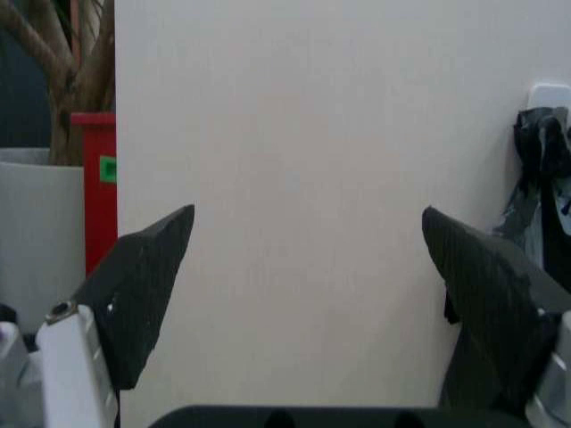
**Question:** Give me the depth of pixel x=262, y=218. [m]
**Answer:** I'd estimate 0.424 m.

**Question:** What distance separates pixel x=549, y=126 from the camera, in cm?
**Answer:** The depth is 35.0 cm.

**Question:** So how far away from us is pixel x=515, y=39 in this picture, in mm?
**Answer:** Roughly 371 mm.

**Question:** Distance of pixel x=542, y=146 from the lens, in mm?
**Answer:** That's 352 mm.

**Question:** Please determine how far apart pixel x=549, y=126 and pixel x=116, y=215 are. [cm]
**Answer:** The distance is about 70.8 cm.

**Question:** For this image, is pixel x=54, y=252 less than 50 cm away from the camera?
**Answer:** no

